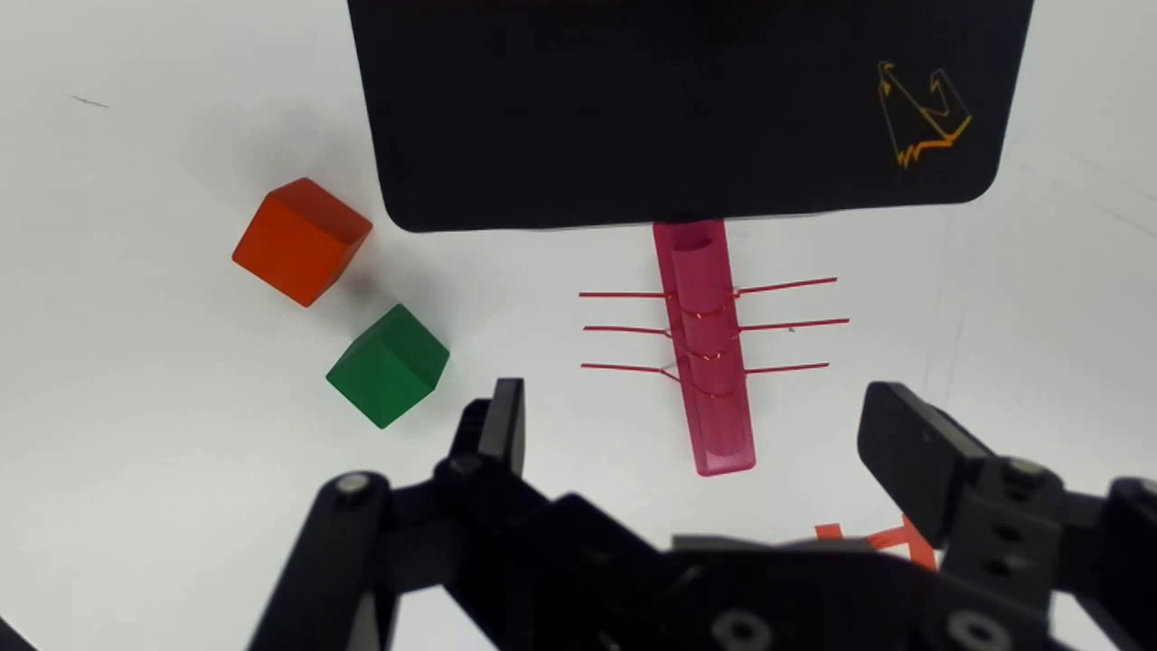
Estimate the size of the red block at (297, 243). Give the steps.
Physical span ≈ 6.5 cm
Endpoints: (271, 284), (330, 194)
Span in pixels = √((330 − 271)² + (284 − 194)²) = 108 px
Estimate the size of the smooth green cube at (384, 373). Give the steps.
Physical span ≈ 6.5 cm
Endpoints: (354, 404), (427, 330)
Span in pixels = √((427 − 354)² + (404 − 330)²) = 104 px
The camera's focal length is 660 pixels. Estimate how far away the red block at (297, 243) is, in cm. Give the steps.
Depth = focal length × physical span / span in pixels = 660 × 6.5 / 108 = 39.7 cm
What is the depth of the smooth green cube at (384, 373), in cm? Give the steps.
Depth = focal length × physical span / span in pixels = 660 × 6.5 / 104 = 41.2 cm
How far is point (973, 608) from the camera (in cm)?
7.6
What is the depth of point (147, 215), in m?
0.416
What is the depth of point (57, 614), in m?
0.556
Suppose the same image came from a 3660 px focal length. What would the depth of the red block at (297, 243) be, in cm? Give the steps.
Depth = focal length × physical span / span in pixels = 3660 × 6.5 / 108 = 220.3 cm
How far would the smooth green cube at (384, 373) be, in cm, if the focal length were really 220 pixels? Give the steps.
Depth = focal length × physical span / span in pixels = 220 × 6.5 / 104 = 13.8 cm
